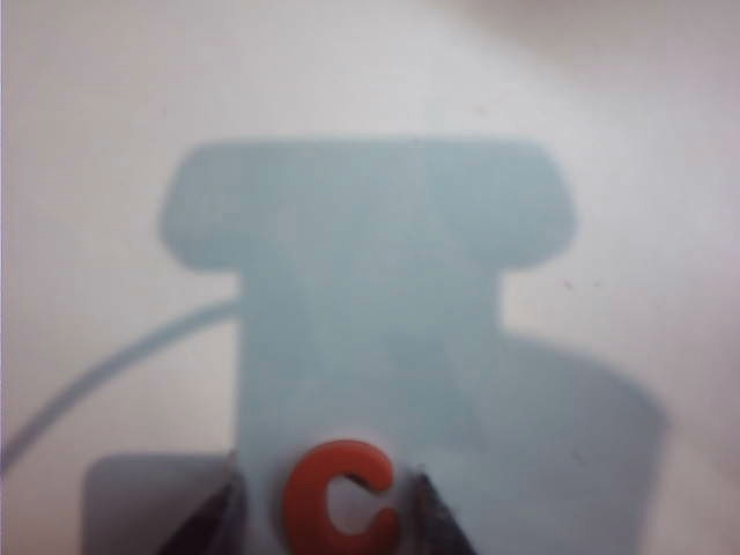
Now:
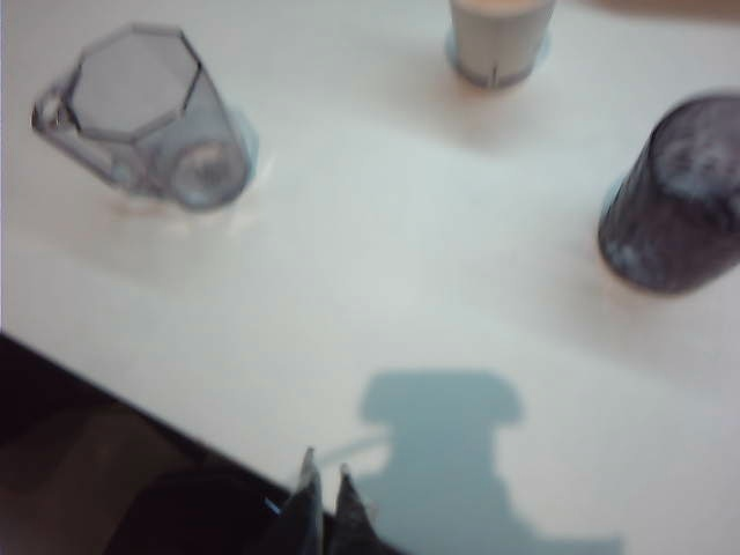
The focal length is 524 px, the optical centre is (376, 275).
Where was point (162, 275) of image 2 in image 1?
out of view
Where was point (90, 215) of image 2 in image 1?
out of view
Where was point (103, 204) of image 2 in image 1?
out of view
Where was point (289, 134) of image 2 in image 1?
out of view
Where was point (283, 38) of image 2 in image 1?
out of view
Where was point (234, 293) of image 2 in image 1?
out of view
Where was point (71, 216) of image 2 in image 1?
out of view
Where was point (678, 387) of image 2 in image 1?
out of view
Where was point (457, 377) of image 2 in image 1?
out of view
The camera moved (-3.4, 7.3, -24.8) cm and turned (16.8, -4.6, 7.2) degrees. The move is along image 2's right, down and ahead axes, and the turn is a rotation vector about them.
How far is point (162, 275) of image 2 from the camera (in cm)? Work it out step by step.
Same point in image 1: out of view, so can't triangulate
Estimated depth ≈ 35.9 cm
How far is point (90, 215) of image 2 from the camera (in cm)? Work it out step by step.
Same point in image 1: out of view, so can't triangulate
Estimated depth ≈ 38.3 cm
